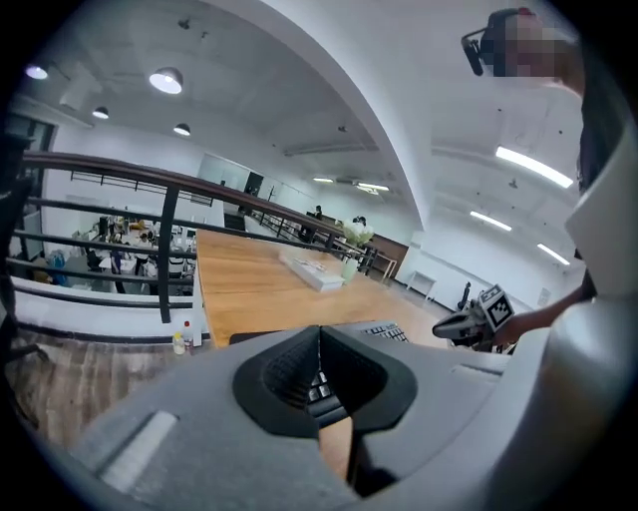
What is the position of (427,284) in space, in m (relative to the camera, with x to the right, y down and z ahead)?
(3.718, 1.060, 4.462)

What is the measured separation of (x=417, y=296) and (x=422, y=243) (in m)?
1.868

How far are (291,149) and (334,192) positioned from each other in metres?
2.526

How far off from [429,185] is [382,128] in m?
3.092

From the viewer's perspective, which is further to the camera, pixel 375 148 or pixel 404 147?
pixel 375 148

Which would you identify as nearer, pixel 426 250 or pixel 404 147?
pixel 404 147

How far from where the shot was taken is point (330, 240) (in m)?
1.469

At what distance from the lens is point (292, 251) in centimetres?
89.9

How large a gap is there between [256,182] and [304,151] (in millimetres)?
2180

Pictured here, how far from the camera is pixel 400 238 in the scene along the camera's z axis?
5.032 metres

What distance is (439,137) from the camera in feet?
6.558

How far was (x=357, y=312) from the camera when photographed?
0.485m

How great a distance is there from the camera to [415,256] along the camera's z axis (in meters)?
4.761

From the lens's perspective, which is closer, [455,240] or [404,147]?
[404,147]

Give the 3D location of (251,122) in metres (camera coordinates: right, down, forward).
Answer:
(-2.180, -4.301, 3.727)

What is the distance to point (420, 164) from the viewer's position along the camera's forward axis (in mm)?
2375

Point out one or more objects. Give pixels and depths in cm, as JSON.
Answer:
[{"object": "keyboard", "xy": [384, 330], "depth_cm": 34.7}]

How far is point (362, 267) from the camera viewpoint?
8.456 feet
